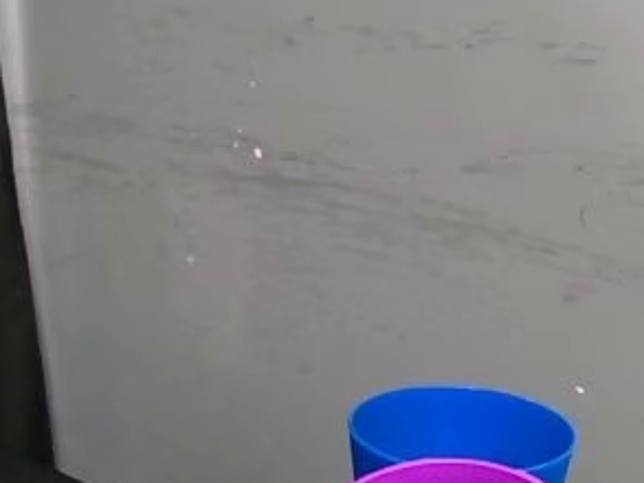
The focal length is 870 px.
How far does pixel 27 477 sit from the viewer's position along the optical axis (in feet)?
1.850

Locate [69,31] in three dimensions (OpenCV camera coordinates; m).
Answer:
(-0.260, -0.216, 0.931)

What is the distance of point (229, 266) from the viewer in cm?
84.4

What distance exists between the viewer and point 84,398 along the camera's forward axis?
1.025 metres

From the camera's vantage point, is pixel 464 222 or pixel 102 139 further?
pixel 102 139

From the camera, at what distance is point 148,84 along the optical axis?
34.34 inches

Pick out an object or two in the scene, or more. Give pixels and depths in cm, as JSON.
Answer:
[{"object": "blue cup", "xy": [462, 429], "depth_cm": 26.7}]

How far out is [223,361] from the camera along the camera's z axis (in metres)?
0.870

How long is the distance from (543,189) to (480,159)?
5.7 cm

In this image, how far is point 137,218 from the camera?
3.001 ft

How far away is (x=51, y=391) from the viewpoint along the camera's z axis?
1.059 metres

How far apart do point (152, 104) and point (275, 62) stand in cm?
16.4

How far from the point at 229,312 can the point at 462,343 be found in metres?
0.260

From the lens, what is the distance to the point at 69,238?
991 mm

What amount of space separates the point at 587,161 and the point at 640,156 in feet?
0.124

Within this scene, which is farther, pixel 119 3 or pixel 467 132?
pixel 119 3

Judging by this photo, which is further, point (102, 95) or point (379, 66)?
point (102, 95)

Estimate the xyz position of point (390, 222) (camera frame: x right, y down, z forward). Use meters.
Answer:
(0.057, -0.015, 0.720)
